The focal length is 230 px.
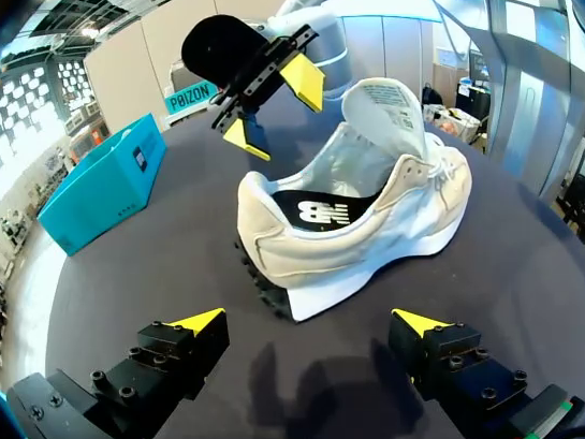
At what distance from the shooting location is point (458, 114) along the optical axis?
1.657 metres

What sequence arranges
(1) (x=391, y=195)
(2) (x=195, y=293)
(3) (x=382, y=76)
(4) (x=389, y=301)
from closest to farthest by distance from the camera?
(1) (x=391, y=195) < (4) (x=389, y=301) < (2) (x=195, y=293) < (3) (x=382, y=76)

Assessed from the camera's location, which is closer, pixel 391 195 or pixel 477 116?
pixel 391 195

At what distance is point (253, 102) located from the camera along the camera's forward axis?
0.192m

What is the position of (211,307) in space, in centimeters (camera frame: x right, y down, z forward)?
(-8.6, 9.1, 21.5)

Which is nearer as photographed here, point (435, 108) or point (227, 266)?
point (227, 266)

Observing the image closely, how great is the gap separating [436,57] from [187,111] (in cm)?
282.3

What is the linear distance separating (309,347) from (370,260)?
0.296 feet

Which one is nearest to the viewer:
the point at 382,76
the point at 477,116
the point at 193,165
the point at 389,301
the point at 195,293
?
the point at 389,301

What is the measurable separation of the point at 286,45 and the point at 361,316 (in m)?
0.248

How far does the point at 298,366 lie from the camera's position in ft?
0.520

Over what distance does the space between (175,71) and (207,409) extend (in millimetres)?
1952

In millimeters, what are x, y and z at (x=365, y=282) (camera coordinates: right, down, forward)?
(65, 57, 190)

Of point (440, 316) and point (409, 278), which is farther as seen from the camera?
point (409, 278)

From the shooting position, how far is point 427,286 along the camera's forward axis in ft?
0.598

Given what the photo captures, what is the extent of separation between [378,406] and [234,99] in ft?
0.947

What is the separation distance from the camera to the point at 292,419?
12.6cm

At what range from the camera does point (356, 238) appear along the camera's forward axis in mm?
146

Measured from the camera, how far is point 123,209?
0.375 m

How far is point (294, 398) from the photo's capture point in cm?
13.8

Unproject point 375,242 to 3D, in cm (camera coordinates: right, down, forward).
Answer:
(5.9, 1.6, 15.5)

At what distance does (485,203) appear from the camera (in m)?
0.232

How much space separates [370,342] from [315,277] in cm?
7.6
